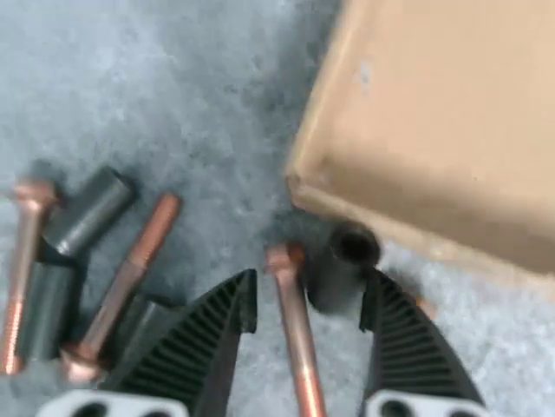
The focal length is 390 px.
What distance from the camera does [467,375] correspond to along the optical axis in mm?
83

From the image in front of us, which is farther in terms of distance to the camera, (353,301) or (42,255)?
(42,255)

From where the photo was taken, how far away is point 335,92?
11.7 cm

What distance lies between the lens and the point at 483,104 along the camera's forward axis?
15.7 cm

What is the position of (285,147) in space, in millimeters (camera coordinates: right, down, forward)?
(-1, -25, 161)

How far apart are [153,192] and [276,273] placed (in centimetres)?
6.2

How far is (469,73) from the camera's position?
6.27 inches

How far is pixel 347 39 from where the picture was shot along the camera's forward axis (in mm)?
111

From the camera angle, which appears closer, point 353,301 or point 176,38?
point 353,301

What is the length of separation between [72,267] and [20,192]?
0.035 m

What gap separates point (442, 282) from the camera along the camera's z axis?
150mm

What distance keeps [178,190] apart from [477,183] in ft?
0.392

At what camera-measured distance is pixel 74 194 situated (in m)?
0.163

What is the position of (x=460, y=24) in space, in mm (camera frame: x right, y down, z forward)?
(71, -76, 162)

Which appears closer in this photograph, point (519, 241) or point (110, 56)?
point (519, 241)

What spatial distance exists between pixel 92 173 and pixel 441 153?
0.143m

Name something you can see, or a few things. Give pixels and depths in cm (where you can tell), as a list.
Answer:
- lone bolt (295, 329): 14.2 cm
- lone sleeve (347, 255)

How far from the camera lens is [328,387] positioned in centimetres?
14.6
